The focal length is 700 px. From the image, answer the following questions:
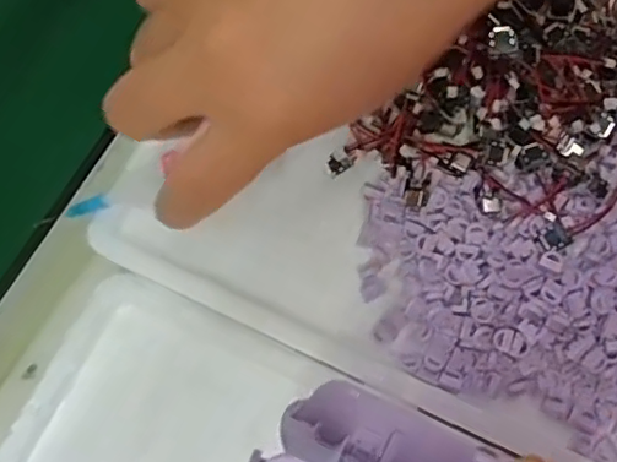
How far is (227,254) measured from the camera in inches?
13.05

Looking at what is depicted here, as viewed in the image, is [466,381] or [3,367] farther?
[3,367]

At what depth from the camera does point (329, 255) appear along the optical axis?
0.326 meters

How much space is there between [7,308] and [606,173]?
0.925ft

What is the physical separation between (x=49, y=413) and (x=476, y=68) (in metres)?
0.230

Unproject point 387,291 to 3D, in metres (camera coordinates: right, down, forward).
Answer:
(0.037, 0.026, 0.315)

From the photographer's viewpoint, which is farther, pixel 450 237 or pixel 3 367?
pixel 3 367

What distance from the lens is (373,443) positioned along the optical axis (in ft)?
0.736

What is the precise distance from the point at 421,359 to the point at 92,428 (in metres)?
0.140

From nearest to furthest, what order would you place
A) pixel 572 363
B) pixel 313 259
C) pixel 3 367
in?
pixel 572 363 < pixel 313 259 < pixel 3 367

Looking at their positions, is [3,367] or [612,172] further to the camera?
[3,367]

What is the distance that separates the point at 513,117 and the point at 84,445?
231 millimetres

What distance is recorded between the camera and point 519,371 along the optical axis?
29.7 centimetres

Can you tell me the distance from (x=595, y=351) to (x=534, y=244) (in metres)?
0.052

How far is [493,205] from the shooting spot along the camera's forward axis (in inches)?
11.72

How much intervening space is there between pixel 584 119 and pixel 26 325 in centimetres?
27.3

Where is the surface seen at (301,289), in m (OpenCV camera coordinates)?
(0.000, 0.026, 0.325)

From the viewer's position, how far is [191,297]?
1.061ft

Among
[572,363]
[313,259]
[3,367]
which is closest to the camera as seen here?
[572,363]

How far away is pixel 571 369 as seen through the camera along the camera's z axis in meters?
0.294

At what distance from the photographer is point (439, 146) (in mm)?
313

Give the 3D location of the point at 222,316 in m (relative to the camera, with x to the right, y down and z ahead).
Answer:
(-0.033, 0.036, 0.322)

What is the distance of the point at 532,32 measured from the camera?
0.963 feet
